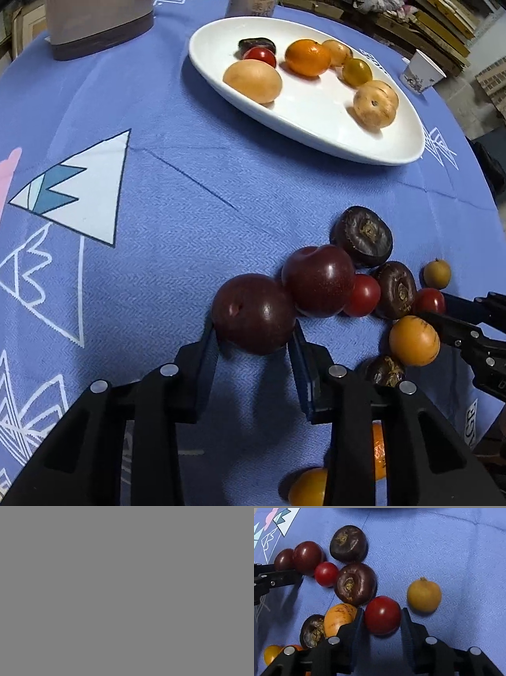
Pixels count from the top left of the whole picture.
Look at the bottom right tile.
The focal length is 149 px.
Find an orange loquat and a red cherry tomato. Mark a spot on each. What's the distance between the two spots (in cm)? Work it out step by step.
Orange loquat: at (339, 617), depth ≈ 11.1 cm
Red cherry tomato: at (383, 615), depth ≈ 11.2 cm
Offset across the image ≈ 3.5 cm
Depth offset = 11.2 - 11.1 = 0.1 cm
Distance = sqrt(offset across the image^2 + depth offset^2) = sqrt(3.5^2 + 0.1^2) = 3.5 cm
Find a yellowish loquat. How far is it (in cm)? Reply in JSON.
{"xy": [424, 595], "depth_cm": 10.9}
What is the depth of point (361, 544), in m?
0.143
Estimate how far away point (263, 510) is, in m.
0.304
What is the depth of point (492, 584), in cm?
11.2
